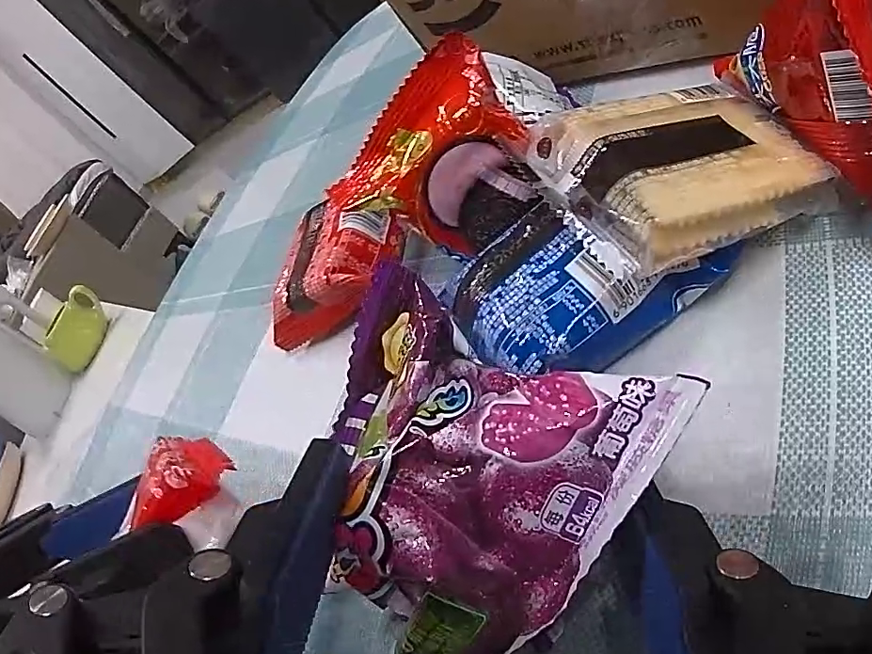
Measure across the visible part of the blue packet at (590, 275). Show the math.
Physical size ≈ 4.6 cm
Edges: (538, 205), (640, 343)
Size in pixels = √((640 − 538)² + (343 − 205)²) = 172 px
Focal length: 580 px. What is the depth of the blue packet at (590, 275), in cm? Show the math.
Depth = focal length × physical size / size in pixels = 580 × 4.6 / 172 = 15.5 cm
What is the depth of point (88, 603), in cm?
6.9
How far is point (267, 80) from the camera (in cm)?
224.3
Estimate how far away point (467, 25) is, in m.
0.23
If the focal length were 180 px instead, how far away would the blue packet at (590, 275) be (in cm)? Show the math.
Depth = focal length × physical size / size in pixels = 180 × 4.6 / 172 = 4.8 cm
